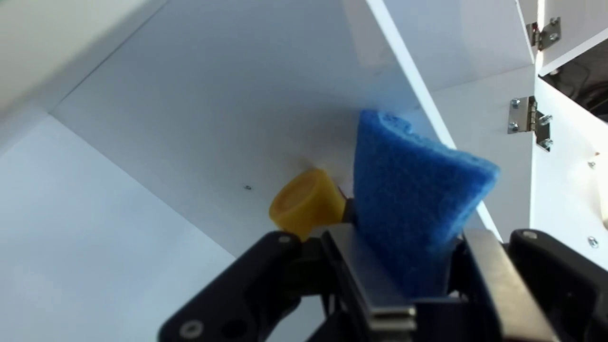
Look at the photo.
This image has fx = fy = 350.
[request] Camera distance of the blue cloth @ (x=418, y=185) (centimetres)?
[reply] 11.0 centimetres
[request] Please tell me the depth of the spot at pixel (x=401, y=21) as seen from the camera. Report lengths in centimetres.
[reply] 36.3 centimetres
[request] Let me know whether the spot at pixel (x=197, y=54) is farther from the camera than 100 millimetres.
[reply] yep
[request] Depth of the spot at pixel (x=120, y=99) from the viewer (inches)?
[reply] 8.6 inches
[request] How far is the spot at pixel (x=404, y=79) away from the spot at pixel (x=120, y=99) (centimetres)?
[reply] 17.8 centimetres
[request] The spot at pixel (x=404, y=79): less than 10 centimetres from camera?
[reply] nope
